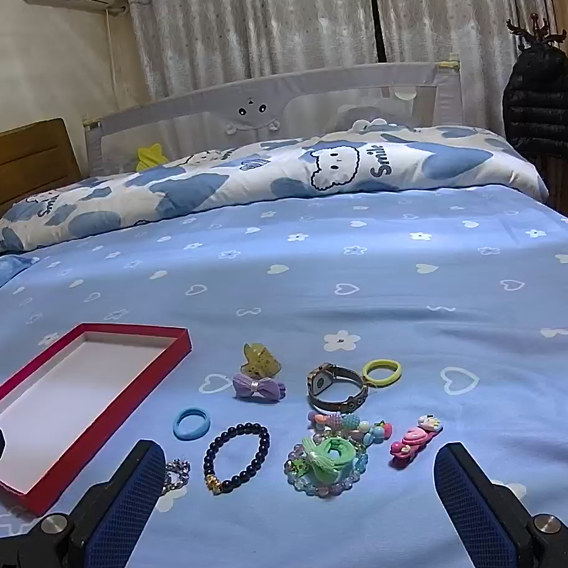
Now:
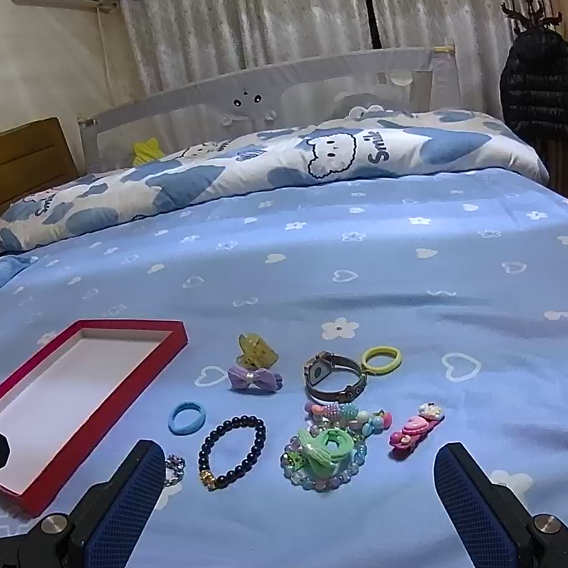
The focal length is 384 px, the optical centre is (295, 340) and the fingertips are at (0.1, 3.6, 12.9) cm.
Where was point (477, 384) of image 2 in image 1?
[474, 398]
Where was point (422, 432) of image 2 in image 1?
[421, 442]
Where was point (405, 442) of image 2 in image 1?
[405, 452]
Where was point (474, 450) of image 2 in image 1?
[474, 451]
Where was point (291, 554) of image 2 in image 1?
[293, 556]
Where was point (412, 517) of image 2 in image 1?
[411, 522]
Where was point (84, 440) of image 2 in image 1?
[89, 443]
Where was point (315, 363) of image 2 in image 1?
[318, 373]
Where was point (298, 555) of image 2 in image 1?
[300, 557]
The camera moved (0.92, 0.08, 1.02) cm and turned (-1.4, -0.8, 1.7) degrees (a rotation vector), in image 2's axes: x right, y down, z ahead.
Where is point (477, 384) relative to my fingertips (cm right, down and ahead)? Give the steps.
Match in image 1: (474, 398)
Lens distortion: too large to triangulate
Depth ≈ 30.5 cm
Right of the camera ≈ 15.8 cm
Down from the camera ≈ 3.9 cm
From the fingertips = (right, down, depth) − fingertips = (15.8, 3.9, 30.5) − (0.1, 3.6, 12.9) = (15.7, 0.3, 17.6) cm
If I closed now, would that point be between the fingertips? no
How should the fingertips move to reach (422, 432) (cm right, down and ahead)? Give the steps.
Match in image 1: (421, 442)
Lens distortion: small
Corrected for the turn = (421, 442) rotated by (1.4, 0.8, -1.7) degrees = (429, 429)
Disparity in x = 429 − 422 = 7 px, too small to triangulate
Depth ≈ 26.6 cm
Right of the camera ≈ 9.3 cm
Down from the camera ≈ 6.8 cm
From the fingertips = (right, down, depth) − fingertips = (9.3, 6.8, 26.6) − (0.1, 3.6, 12.9) = (9.2, 3.2, 13.7) cm
If I closed now, would that point be between the fingertips? no
